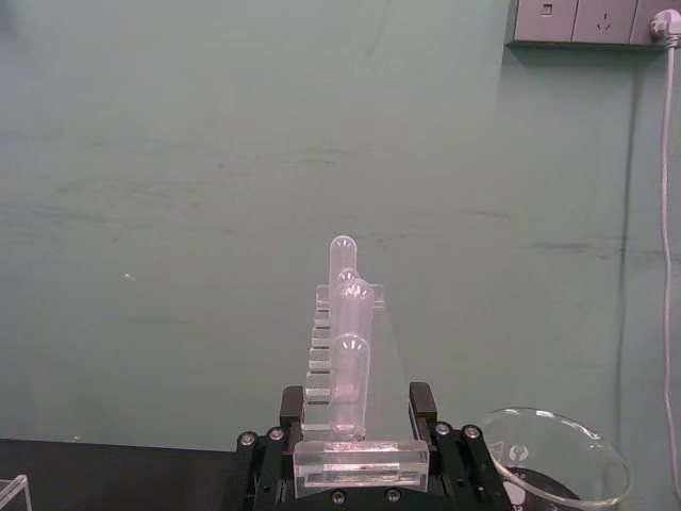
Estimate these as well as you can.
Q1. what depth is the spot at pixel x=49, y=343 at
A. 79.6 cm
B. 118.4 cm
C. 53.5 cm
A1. A

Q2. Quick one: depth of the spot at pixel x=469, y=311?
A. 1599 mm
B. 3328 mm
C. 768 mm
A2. C

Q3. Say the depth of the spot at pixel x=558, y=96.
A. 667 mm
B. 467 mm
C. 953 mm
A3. A

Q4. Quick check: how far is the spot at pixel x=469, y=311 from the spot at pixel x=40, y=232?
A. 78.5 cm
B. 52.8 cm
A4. A

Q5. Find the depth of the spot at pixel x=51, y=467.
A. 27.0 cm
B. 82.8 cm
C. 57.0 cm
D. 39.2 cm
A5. D

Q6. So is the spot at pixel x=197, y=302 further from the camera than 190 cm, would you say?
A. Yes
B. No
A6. B

